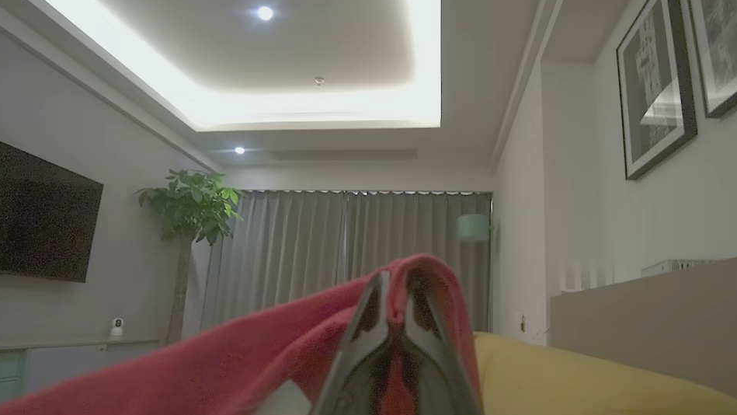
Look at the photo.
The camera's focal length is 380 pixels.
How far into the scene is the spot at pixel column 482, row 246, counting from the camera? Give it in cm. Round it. 379 centimetres.
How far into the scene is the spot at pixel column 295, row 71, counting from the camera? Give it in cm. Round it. 319 centimetres.
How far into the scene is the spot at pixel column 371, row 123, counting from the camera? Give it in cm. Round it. 352 centimetres.
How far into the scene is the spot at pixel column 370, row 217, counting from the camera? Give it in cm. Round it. 412 centimetres.
